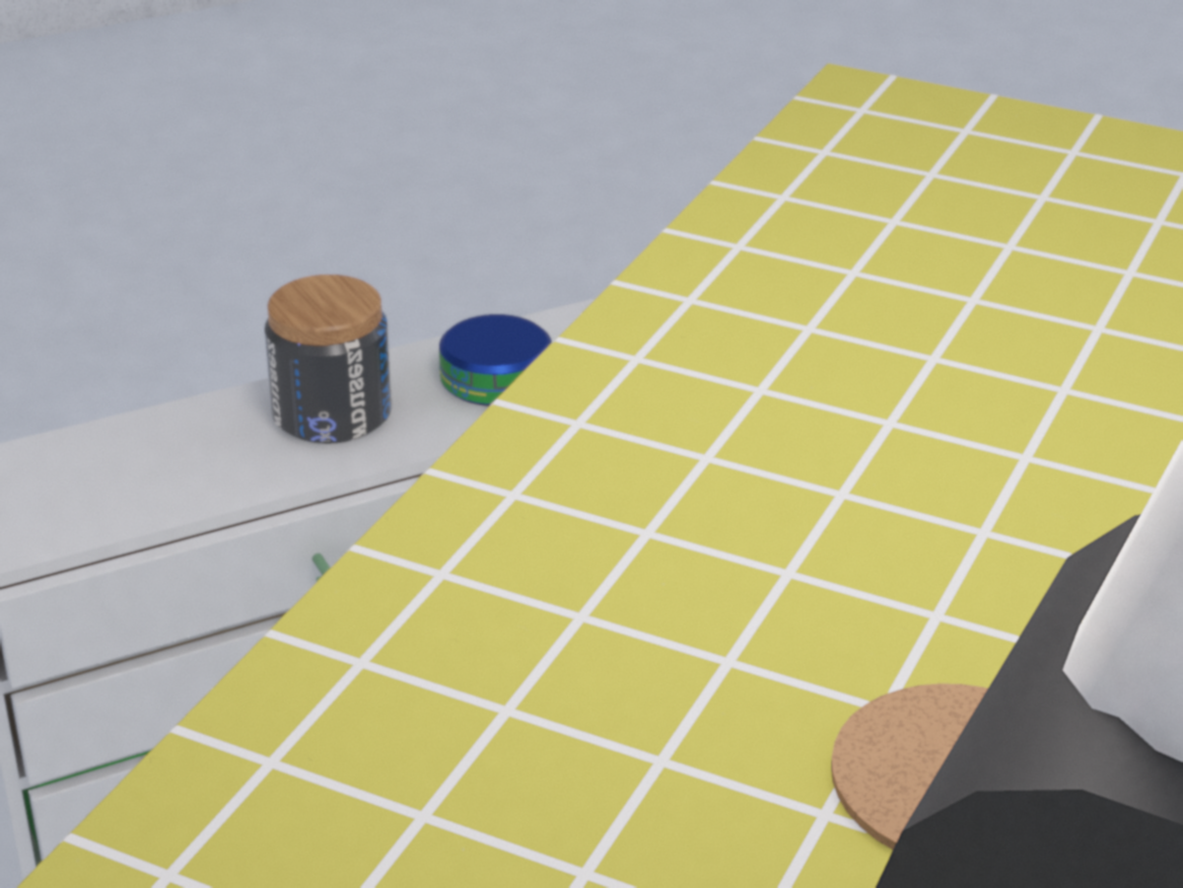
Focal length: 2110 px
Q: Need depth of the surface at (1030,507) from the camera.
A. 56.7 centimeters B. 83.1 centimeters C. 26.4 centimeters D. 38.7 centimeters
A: B
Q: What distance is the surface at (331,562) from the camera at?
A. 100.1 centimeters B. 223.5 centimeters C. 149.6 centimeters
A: C
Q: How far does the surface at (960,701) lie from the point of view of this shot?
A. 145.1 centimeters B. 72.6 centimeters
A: B
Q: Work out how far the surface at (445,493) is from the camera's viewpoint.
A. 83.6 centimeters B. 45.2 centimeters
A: A
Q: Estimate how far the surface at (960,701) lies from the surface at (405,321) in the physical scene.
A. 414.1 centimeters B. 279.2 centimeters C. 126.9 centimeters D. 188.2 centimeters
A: D
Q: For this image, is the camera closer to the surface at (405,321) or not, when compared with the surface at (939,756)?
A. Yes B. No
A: B
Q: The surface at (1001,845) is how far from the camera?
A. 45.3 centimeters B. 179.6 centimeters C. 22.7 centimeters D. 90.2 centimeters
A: A
